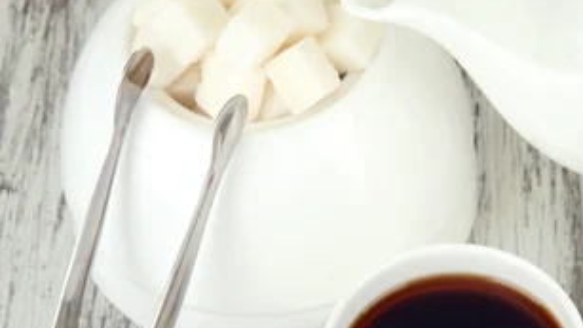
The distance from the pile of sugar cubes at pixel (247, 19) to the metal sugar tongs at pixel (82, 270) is 3.2 inches.
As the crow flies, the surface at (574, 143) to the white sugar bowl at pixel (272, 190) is 3.2 inches.
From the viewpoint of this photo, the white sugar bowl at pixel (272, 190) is 24.6 inches away.
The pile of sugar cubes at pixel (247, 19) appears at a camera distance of 24.5 inches.
